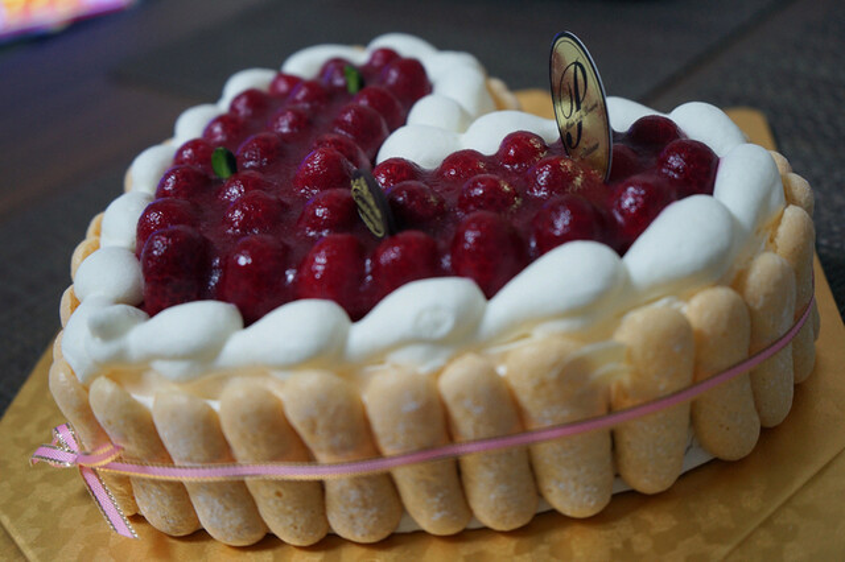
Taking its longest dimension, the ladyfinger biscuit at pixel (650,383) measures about two inches.
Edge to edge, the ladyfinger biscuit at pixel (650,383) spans one inch.
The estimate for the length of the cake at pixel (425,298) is nine inches.
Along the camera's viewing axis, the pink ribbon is seventeen inches out.
